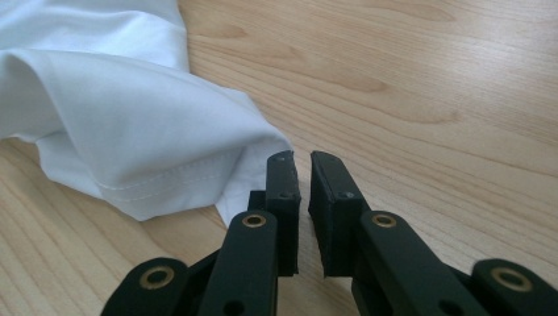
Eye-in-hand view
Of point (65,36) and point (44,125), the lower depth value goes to point (44,125).
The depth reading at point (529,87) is 5.0 in.
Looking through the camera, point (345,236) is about 2.9 in away.
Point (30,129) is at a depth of 4.1 in.
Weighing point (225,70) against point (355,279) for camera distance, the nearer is point (355,279).
